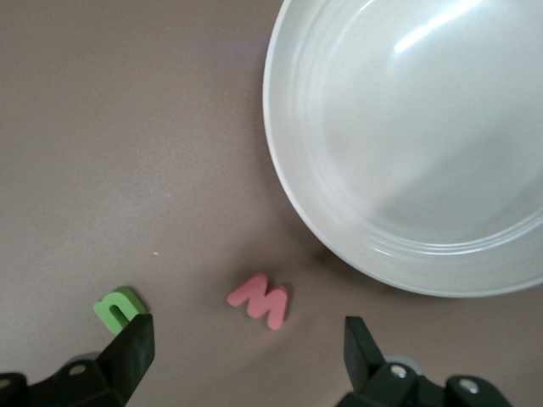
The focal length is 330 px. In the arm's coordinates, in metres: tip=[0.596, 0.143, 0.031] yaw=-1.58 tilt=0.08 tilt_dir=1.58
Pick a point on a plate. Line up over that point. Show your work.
Plate: at (404, 105)
Going straight down, the gripper lands at: (259, 299)
Offset right in the picture ≈ 0.080 m
Offset up in the picture ≈ 0.109 m
Picture right, in the arm's axes = (cos(yaw), sin(yaw)) = (cos(-1.58), sin(-1.58)) = (-0.009, -1.000)
Picture up, in the arm's axes = (-sin(yaw), cos(yaw)) = (1.000, -0.009)
Move = offset right · picture right + offset up · picture up = 0.080 · (-0.009, -1.000) + 0.109 · (1.000, -0.009) = (0.108, -0.081) m
Goal = tip + move = (0.596, 0.143) + (0.108, -0.081) = (0.704, 0.062) m
Length of the move = √(0.108² + (-0.081)²) = 0.135 m
Lined up already (within 0.02 m)? 0.135 ≥ 0.02, so no
